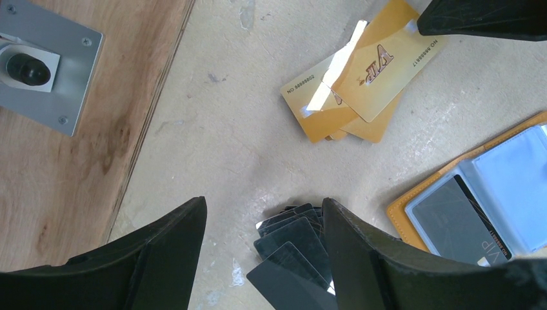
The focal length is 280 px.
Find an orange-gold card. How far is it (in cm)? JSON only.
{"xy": [369, 75], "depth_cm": 21.9}
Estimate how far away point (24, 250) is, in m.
0.281
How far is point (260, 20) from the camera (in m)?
0.243
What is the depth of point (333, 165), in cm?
25.2
